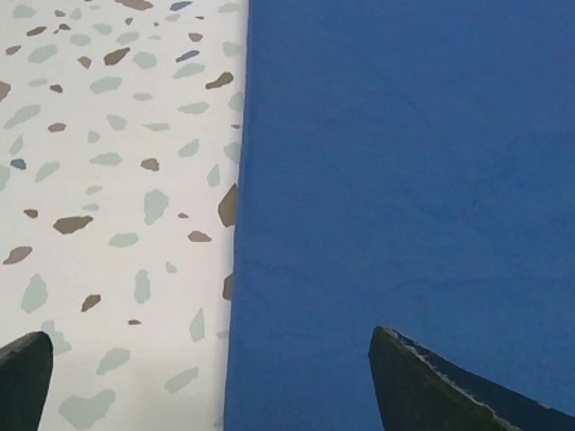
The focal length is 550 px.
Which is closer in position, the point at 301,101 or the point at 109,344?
the point at 109,344

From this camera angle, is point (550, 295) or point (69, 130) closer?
point (550, 295)

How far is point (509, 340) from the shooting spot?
22.0 centimetres

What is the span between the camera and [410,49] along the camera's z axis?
1.104 ft

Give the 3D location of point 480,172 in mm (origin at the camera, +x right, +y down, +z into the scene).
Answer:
(94, -20, 276)

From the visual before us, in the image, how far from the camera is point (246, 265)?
24.3cm

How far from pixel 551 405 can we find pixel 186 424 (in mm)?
136

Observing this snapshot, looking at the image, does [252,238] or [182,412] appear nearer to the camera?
[182,412]

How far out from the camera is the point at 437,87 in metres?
0.316

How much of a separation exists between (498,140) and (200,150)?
154 millimetres

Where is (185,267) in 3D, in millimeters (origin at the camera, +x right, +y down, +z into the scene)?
(-47, 24, 246)

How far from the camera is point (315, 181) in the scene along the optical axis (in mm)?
273

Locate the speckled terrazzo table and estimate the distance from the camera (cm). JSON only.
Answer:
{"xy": [66, 122], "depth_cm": 30.6}

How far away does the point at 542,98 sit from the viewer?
30.9 cm

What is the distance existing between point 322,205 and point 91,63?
0.183 metres

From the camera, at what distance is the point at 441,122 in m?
0.299

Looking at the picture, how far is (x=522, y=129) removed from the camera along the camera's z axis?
29.5cm

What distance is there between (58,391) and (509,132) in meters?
0.250
